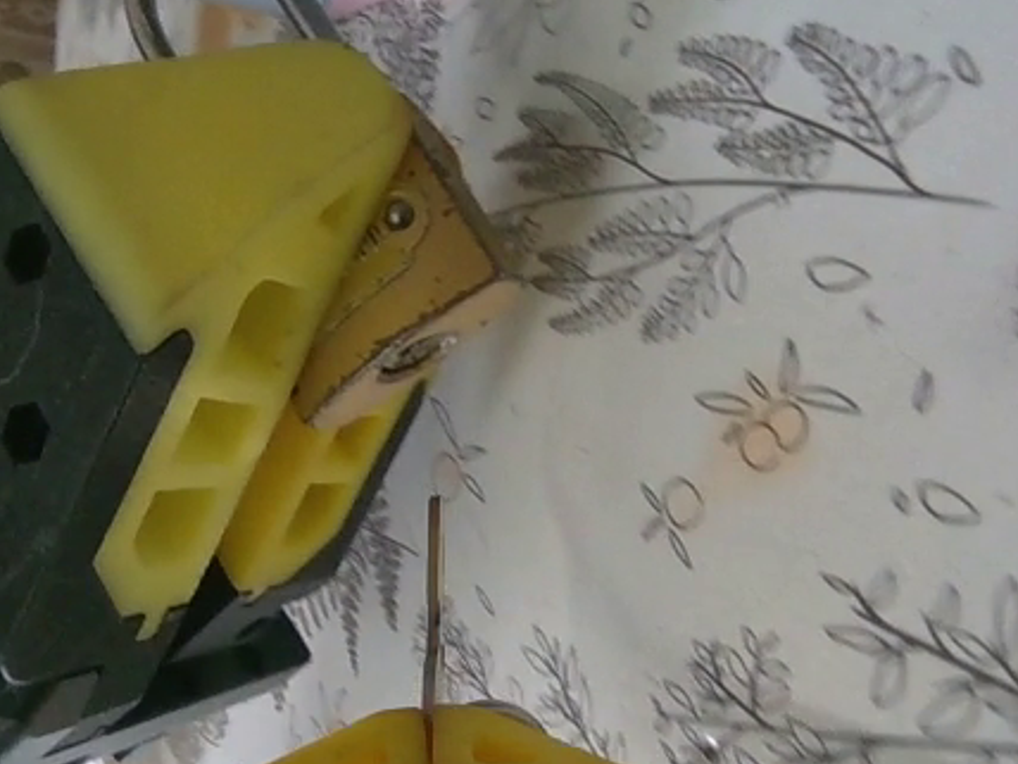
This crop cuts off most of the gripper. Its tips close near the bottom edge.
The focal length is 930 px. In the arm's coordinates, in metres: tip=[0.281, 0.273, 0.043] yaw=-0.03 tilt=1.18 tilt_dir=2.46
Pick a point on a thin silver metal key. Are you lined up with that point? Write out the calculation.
Thin silver metal key: at (434, 600)
Where the gripper would land if lowered vertically: (659, 726)
Error right in the picture ≈ -0.047 m
Error up in the picture ≈ 0.013 m
Picture right, in the arm's axes = (cos(yaw), sin(yaw)) = (cos(-0.03), sin(-0.03)) = (1.000, -0.030)
Picture up, in the arm's axes = (-sin(yaw), cos(yaw)) = (0.030, 1.000)
Move = error right × picture right + error up × picture up = -0.047 × (1.000, -0.030) + 0.013 × (0.030, 1.000) = (-0.047, 0.014) m
Target = tip + move = (0.281, 0.273) + (-0.047, 0.014) = (0.234, 0.287) m
Distance to move = √((-0.047)² + 0.014²) = 0.049 m
Lined up (within 0.02 m)? 0.049 ≥ 0.02, so no
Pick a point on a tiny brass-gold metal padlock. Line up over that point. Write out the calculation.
Tiny brass-gold metal padlock: at (415, 298)
Where the gripper would land if lowered vertically: (659, 726)
Error right in the picture ≈ 0.001 m
Error up in the picture ≈ 0.047 m
Picture right, in the arm's axes = (cos(yaw), sin(yaw)) = (cos(-0.03), sin(-0.03)) = (1.000, -0.030)
Picture up, in the arm's axes = (-sin(yaw), cos(yaw)) = (0.030, 1.000)
Move = error right × picture right + error up × picture up = 0.001 × (1.000, -0.030) + 0.047 × (0.030, 1.000) = (0.002, 0.047) m
Target = tip + move = (0.281, 0.273) + (0.002, 0.047) = (0.283, 0.320) m
Distance to move = √(0.002² + 0.047²) = 0.047 m
Lined up before moving (within 0.02 m)? 0.047 ≥ 0.02, so no
